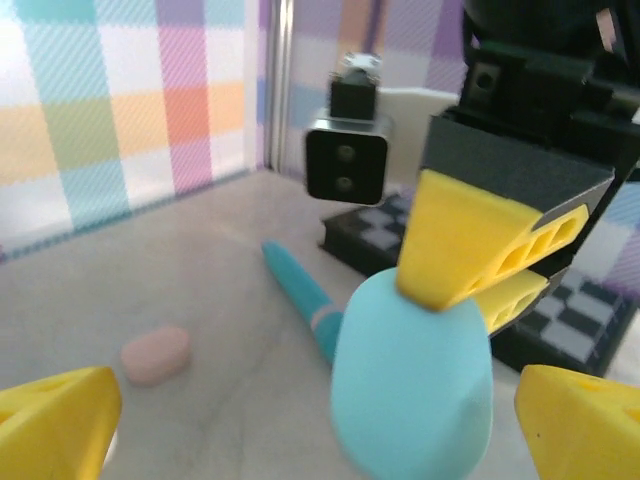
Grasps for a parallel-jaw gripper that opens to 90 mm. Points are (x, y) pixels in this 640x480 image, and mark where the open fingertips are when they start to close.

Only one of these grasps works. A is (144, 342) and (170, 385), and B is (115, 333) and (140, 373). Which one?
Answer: A

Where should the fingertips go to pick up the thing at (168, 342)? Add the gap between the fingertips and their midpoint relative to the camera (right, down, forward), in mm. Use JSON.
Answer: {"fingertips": [[113, 387], [195, 338]], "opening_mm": 82, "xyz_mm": [-144, 110, 357]}

